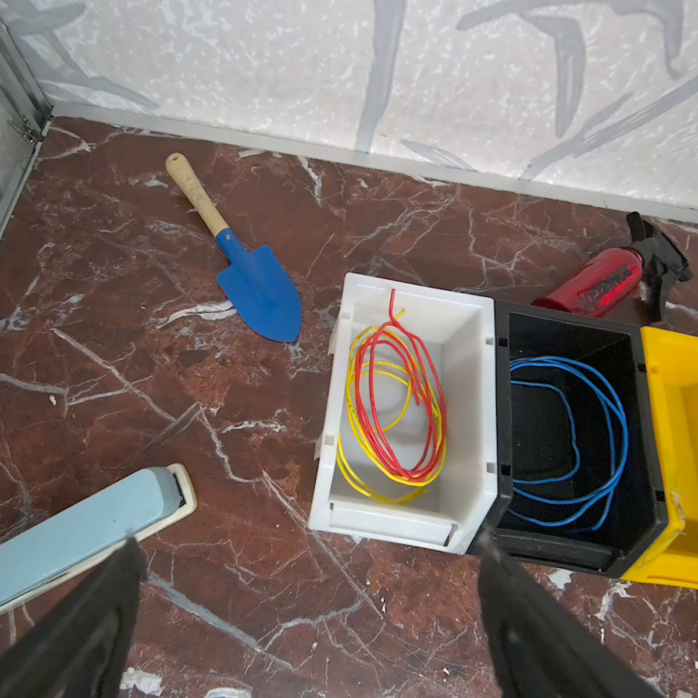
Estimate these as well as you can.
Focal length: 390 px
In a top-bottom mirrored copy of this photo, which side shows the red spray bottle located at column 598, row 289, right or left?
right
If a robot told to pick up whichever of the red spray bottle located at column 598, row 289 or the blue trowel located at column 259, row 289 is on the left grabbed the wrong one, which did it grab?
the red spray bottle
